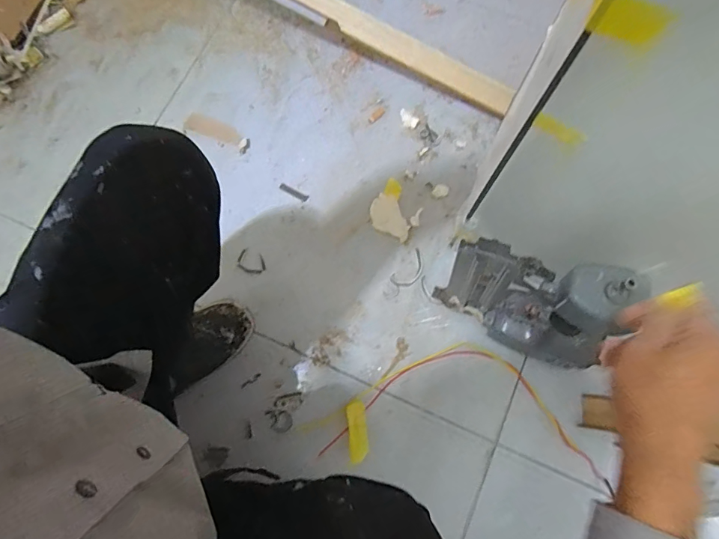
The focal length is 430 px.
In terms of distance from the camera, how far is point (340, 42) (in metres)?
0.841

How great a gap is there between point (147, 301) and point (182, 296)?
3.4 centimetres

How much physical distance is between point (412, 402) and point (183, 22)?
84.2 cm

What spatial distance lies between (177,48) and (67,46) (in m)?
0.206

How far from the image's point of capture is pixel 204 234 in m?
0.433

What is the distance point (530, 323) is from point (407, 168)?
13.50 inches

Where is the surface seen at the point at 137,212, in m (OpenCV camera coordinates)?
(-0.197, -0.051, 0.384)

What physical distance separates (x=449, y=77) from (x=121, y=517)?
2.562 feet

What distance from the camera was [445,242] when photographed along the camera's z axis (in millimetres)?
758

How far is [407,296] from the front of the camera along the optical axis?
733 mm

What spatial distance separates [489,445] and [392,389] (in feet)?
0.564

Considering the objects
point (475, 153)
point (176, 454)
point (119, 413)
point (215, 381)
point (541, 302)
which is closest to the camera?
point (119, 413)

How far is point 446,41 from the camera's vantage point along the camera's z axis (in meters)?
0.849

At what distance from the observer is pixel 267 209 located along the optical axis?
0.772m

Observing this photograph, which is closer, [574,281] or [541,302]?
[574,281]

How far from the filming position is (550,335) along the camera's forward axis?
627mm

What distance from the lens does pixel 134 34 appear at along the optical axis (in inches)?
33.39

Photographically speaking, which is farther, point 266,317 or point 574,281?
point 266,317

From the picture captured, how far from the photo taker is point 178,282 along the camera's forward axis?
452 millimetres

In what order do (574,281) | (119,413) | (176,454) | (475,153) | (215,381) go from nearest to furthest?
(119,413) → (176,454) → (574,281) → (215,381) → (475,153)

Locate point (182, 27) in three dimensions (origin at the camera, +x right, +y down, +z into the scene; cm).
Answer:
(-34.9, -47.7, 85.2)

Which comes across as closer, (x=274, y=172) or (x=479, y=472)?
(x=479, y=472)

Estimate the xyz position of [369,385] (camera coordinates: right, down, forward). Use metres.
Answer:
(0.016, 0.187, 0.695)
